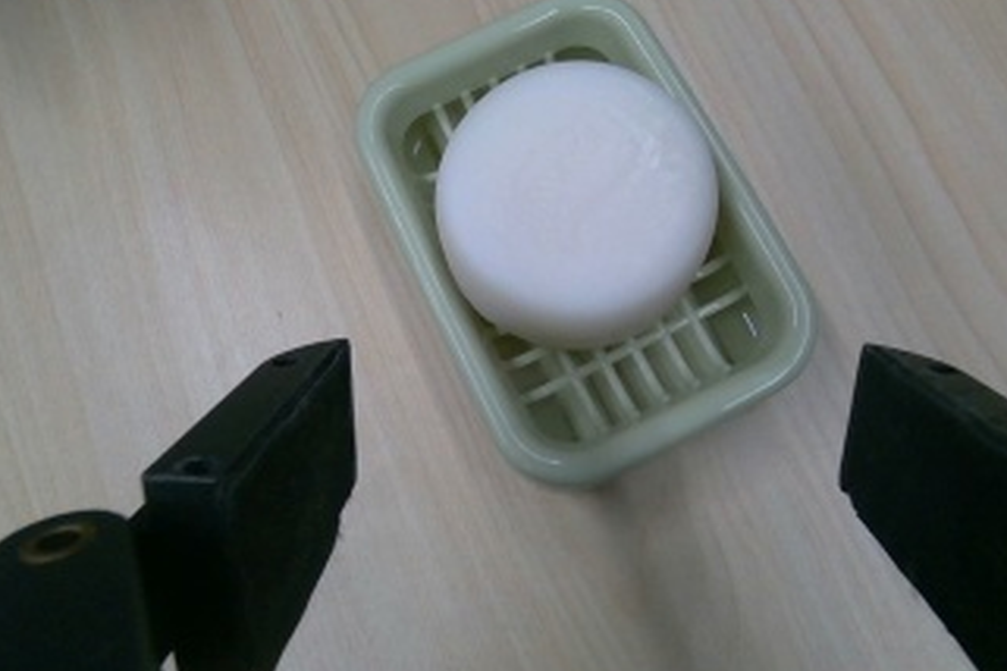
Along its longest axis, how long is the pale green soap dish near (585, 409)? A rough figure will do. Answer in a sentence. I'd guess 12 centimetres.
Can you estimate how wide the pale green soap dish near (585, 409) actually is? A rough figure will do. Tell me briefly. Best guess: 8 centimetres.
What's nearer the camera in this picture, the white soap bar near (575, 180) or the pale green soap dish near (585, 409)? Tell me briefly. The white soap bar, by the look of it.
